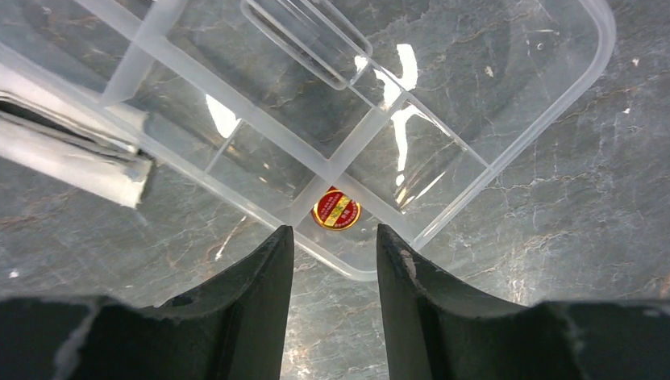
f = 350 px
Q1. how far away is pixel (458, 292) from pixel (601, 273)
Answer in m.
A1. Around 0.206 m

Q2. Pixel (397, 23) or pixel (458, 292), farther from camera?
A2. Pixel (397, 23)

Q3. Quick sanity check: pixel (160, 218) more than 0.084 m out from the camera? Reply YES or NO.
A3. YES

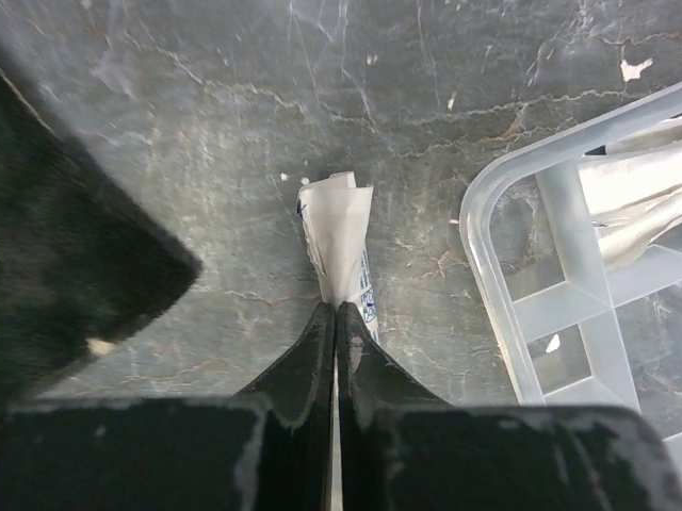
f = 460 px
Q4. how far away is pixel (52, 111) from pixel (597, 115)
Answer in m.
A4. Around 0.182 m

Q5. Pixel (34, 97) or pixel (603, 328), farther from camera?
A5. Pixel (603, 328)

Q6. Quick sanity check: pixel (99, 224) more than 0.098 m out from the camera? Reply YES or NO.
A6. YES

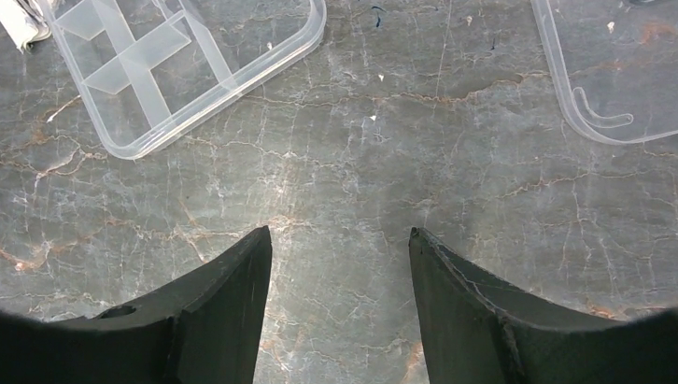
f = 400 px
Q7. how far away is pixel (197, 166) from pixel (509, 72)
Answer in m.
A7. Around 0.194 m

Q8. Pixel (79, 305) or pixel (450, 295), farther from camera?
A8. Pixel (79, 305)

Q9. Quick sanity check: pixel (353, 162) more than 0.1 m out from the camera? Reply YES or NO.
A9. YES

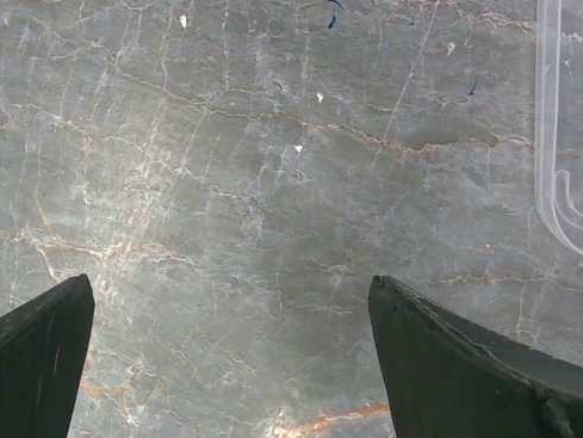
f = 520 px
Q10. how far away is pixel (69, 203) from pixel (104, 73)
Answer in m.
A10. Around 0.065 m

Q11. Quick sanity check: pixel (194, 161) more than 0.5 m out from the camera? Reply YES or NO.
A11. NO

